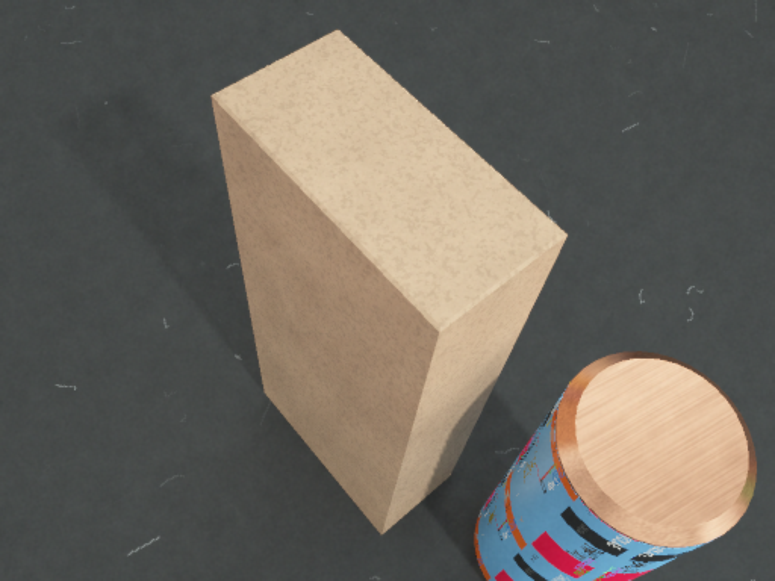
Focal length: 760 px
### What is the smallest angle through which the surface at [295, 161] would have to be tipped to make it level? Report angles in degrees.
0

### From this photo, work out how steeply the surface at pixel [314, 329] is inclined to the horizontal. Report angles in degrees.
90

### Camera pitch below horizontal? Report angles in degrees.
60

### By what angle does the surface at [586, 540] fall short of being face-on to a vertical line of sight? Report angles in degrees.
90

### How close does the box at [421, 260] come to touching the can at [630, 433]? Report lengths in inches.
0.7

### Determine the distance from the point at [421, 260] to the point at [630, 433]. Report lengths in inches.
3.1

